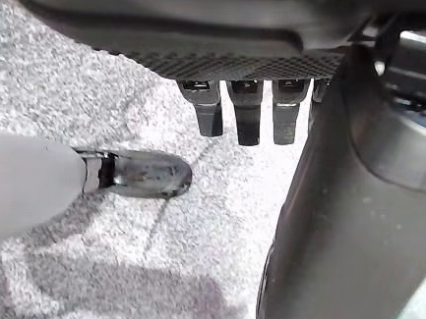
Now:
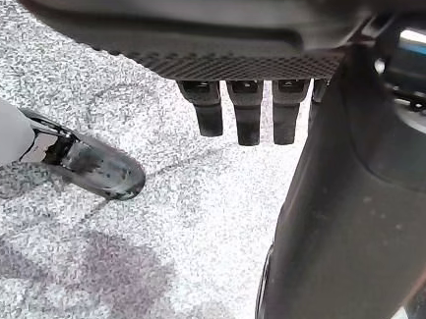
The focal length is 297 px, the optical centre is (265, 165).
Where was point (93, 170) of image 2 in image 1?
[143, 177]
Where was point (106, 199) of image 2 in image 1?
[166, 200]
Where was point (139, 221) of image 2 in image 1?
[202, 207]
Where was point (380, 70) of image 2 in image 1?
on the gripper
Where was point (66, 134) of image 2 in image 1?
[105, 156]
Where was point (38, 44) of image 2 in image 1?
[37, 83]
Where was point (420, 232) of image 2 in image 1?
on the gripper
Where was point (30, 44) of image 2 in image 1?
[29, 86]
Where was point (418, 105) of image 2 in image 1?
on the gripper
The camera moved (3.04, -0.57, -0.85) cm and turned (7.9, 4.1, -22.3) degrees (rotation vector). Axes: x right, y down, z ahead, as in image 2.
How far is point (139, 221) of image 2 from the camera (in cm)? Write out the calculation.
In image 1: (202, 207)
Lens distortion: small
With the camera's turn undone = (202, 207) rotated by (-7.9, -4.1, 22.3) degrees = (158, 217)
Disparity in x = 158 − 139 = 19 px
Pixels from centre = 158 − 265 = -107 px
Depth = (focal length × move right − pixels from centre × move ahead) ÷ disparity = (297 × 3.04 − (-107) × (-0.85)) ÷ 19 = (902.88 − 90.95) ÷ 19 = 811.93 ÷ 19 = 42.7 cm
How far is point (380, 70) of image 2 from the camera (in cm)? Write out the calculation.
In image 1: it moves with the camera, so can't triangulate
Depth by eye ≈ 5.4 cm
